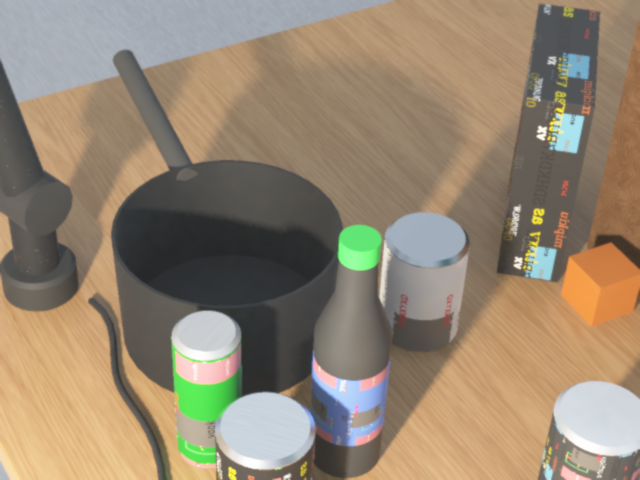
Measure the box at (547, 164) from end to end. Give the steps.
True span ~ 26.4 cm
Edges: (529, 277), (574, 8)
Apparent span = sqrt((574 - 529)**2 + (277 - 8)**2) = 273 px
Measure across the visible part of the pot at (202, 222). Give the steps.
True span ~ 19.9 cm
Edges: (113, 222), (342, 224)
Apparent span = sqrt((342 - 113)**2 + (224 - 222)**2) = 229 px
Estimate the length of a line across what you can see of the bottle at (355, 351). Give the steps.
True span ~ 5.9 cm
Edges: (313, 349), (390, 353)
Apparent span = sqrt((390 - 313)**2 + (353 - 349)**2) = 77 px
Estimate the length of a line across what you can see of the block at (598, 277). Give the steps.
True span ~ 6.6 cm
Edges: (589, 250), (612, 318)
Apparent span = sqrt((612 - 589)**2 + (318 - 250)**2) = 72 px
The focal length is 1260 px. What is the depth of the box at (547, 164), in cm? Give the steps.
Depth = focal length * true span / apparent span = 1260 * 26.4 / 273 = 121.8 cm
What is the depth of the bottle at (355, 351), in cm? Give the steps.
Depth = focal length * true span / apparent span = 1260 * 5.9 / 77 = 96.5 cm
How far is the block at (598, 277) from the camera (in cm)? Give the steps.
Depth = focal length * true span / apparent span = 1260 * 6.6 / 72 = 115.5 cm
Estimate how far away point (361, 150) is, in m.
1.379
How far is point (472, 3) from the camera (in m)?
1.636
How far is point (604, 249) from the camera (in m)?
1.189
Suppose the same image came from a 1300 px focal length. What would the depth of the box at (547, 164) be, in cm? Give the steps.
Depth = focal length * true span / apparent span = 1300 * 26.4 / 273 = 125.7 cm
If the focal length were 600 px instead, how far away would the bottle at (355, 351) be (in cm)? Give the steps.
Depth = focal length * true span / apparent span = 600 * 5.9 / 77 = 46.0 cm
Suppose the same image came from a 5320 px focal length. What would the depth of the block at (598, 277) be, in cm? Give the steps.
Depth = focal length * true span / apparent span = 5320 * 6.6 / 72 = 487.7 cm
